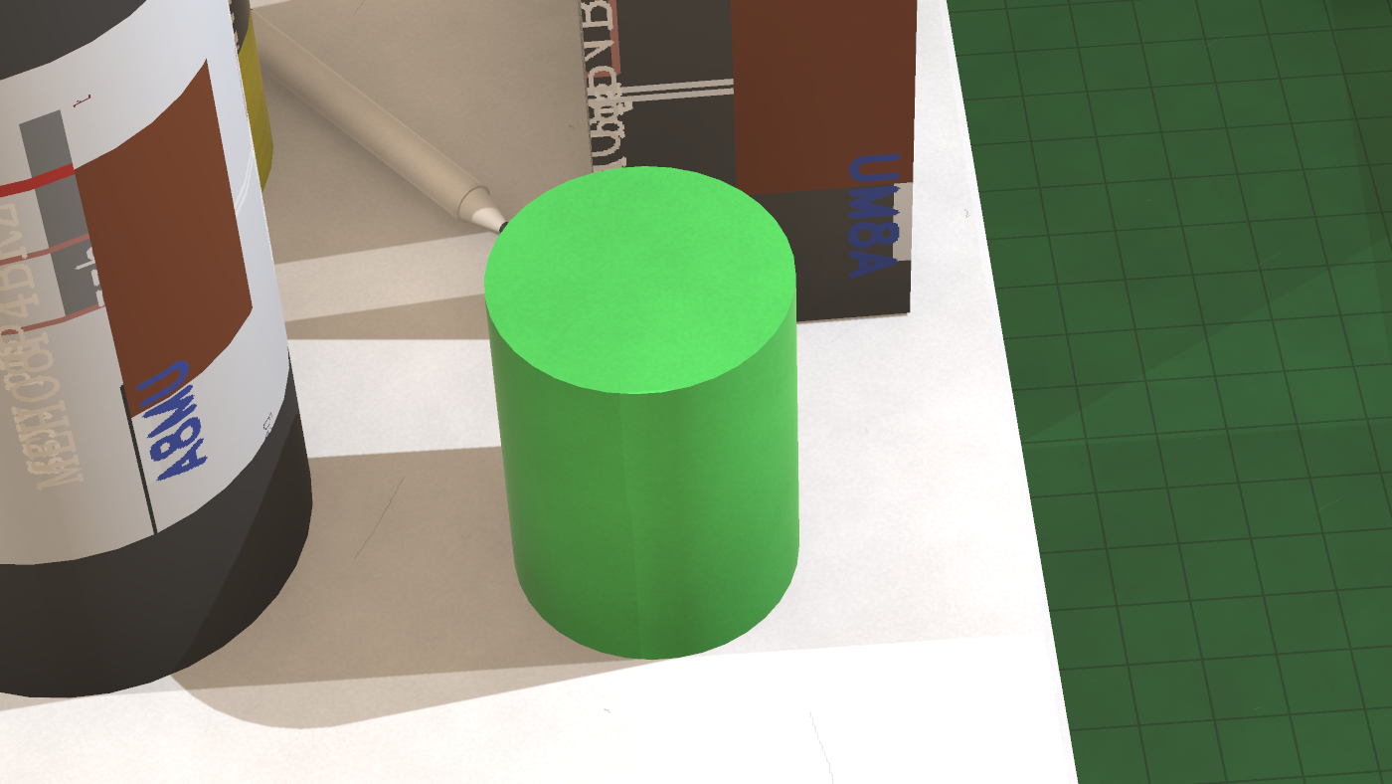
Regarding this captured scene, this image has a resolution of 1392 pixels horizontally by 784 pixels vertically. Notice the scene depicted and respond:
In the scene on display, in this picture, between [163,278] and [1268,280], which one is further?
[1268,280]

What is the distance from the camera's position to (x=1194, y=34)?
6.172 ft

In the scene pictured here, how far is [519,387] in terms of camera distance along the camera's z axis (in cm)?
61.2

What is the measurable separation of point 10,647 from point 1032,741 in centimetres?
18.8

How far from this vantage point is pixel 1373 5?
6.207ft

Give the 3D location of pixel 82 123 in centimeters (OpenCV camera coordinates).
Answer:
(-9.7, -4.2, 55.3)

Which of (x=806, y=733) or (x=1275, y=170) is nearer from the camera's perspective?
(x=806, y=733)

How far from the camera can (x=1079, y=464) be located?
1.685m

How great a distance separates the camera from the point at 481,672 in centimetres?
65.4

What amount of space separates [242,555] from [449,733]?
2.00 inches

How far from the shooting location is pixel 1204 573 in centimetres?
163.8

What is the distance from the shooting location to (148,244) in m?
0.580

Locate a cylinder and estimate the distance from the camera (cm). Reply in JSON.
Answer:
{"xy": [647, 408], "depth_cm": 60.1}

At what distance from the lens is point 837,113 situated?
2.185 ft

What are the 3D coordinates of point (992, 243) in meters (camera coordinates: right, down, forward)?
(0.151, -0.076, 1.783)

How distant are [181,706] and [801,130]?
0.160 m

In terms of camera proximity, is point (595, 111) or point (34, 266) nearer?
point (34, 266)

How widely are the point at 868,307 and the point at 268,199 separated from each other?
131 millimetres
